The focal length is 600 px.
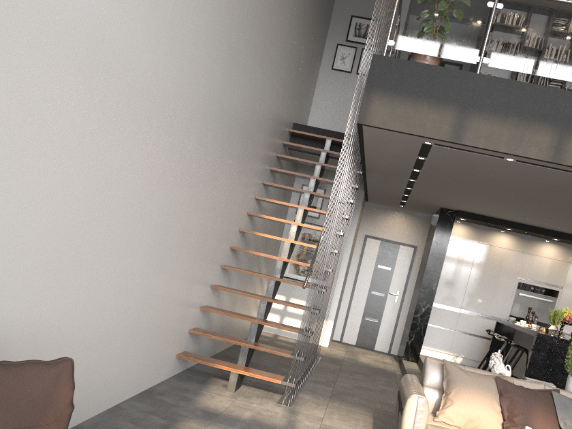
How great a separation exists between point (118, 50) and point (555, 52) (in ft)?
12.4

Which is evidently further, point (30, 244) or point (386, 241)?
point (386, 241)

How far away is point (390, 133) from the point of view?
5603mm

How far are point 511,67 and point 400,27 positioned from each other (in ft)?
3.36

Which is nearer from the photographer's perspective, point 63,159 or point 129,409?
point 63,159

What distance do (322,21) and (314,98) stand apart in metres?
1.19

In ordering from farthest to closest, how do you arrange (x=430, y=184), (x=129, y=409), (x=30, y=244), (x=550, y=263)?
(x=550, y=263)
(x=430, y=184)
(x=129, y=409)
(x=30, y=244)

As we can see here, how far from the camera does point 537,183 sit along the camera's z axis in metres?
6.22

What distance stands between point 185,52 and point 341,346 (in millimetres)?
7060

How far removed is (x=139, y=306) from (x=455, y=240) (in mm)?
6704

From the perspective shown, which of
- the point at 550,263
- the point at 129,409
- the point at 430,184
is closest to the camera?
the point at 129,409

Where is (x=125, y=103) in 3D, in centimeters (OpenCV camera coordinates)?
(-94, -64, 368)

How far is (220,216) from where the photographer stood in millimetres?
6152

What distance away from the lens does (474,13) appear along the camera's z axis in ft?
18.2

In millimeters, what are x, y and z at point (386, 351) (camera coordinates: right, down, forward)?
(1884, 2526, 10889)

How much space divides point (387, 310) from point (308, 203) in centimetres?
411

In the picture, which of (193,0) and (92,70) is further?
(193,0)

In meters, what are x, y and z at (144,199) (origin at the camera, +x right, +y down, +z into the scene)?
(-0.97, -0.09, 4.18)

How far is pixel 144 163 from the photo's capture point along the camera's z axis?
4097mm

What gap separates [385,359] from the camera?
10.0 meters

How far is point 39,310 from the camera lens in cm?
308

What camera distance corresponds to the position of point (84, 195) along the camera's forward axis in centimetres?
337

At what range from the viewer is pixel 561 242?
9.65 m
